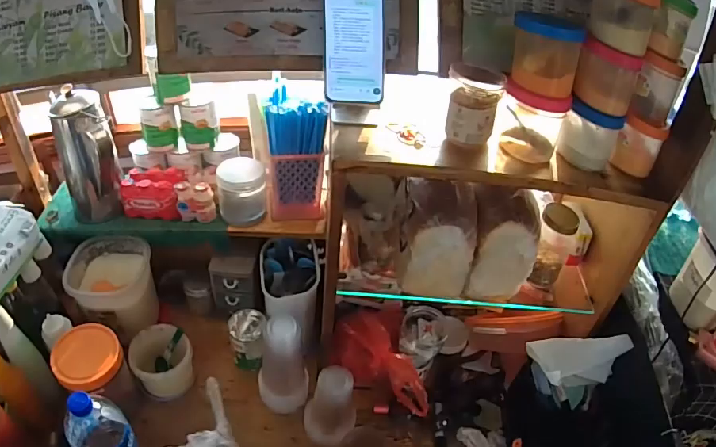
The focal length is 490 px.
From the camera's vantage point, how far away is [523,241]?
0.684m

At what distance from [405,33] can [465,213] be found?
256 millimetres

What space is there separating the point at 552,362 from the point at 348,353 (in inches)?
14.30

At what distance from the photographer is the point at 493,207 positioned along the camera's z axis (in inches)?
27.94

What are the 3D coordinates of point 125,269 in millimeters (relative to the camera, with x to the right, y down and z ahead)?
(-471, 88, 915)

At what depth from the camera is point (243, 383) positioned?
879 mm

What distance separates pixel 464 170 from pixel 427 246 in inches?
5.23

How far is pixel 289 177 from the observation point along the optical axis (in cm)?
87.1

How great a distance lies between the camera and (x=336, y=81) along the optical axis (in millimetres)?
623

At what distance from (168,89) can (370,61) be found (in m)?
0.389

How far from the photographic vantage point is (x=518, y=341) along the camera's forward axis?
2.697 feet

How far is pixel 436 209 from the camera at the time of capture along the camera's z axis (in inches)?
26.32

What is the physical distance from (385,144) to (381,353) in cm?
37.0

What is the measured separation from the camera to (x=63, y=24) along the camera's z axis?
1.912 ft

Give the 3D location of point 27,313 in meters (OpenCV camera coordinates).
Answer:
(-0.574, 0.144, 0.703)

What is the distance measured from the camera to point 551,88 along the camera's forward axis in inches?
22.45

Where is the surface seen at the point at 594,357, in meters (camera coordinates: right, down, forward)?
(0.404, 0.198, 0.725)
